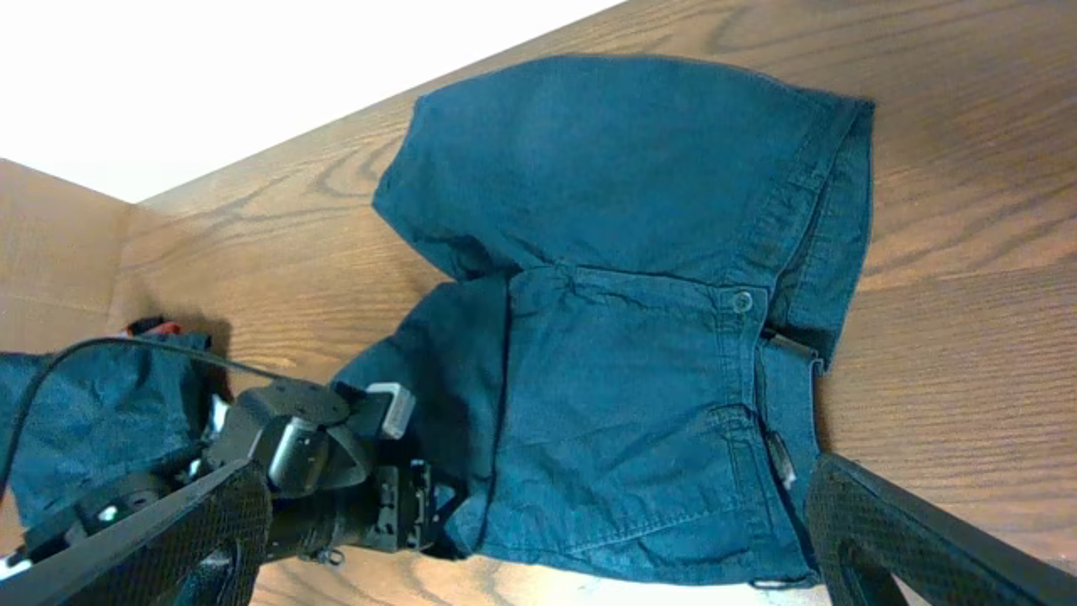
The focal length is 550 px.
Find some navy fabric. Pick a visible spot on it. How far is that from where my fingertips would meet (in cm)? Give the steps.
Where the fingertips would meet: pixel (532, 501), depth: about 9.5 cm
Navy fabric: pixel (630, 192), depth: about 51.2 cm
Ahead = object depth - fingertip depth = 51.2 - 9.5 = 41.7 cm
Right of the fingertips: about 9.1 cm
Down from the fingertips: about -13.6 cm
Total distance = sqrt(ahead^2 + right^2 + down^2) = sqrt(41.7^2 + 9.1^2 + (-13.6)^2) = 44.8 cm
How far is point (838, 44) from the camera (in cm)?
46.2
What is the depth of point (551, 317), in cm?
51.5
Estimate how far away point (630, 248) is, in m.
0.50
